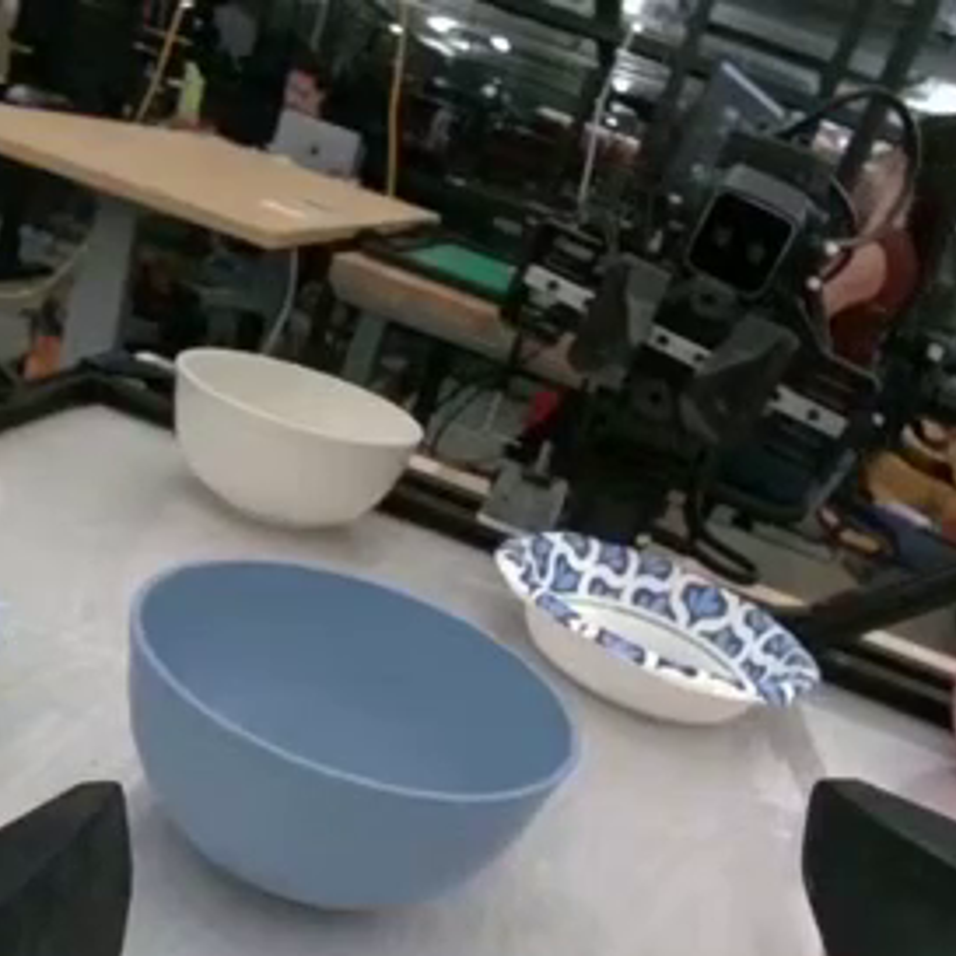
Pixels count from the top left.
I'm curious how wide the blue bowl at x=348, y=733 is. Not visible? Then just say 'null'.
about 12.9 cm

